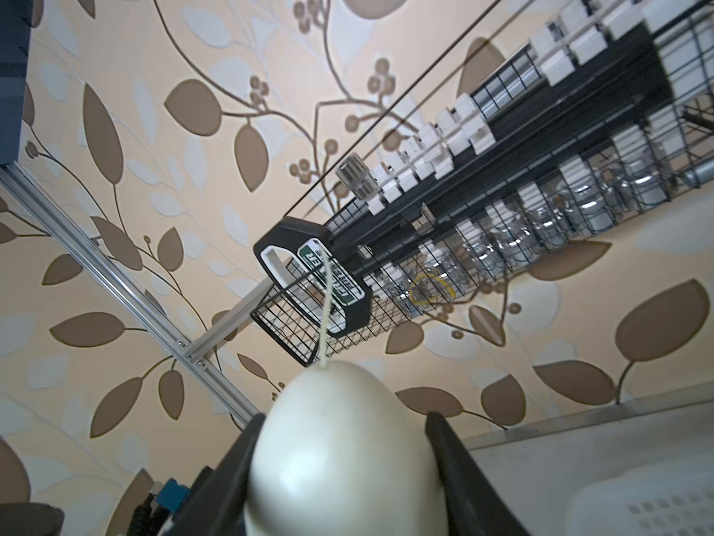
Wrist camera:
Question: In this picture, how far from the camera is the spot at pixel x=234, y=203? Round it.
Answer: 48 cm.

Question: In this picture, how far from the camera is the spot at pixel x=619, y=258? Round it.
Answer: 35 cm.

Question: In this picture, how far from the camera is the spot at pixel x=236, y=452? Round it.
Answer: 7 cm.

Question: In this picture, how far from the camera is the spot at pixel x=583, y=471? Round it.
Answer: 39 cm.

Question: In this picture, how far from the camera is the spot at pixel x=412, y=477? Round it.
Answer: 7 cm.

Question: In this picture, how far from the camera is the spot at pixel x=114, y=362? Round it.
Answer: 61 cm.

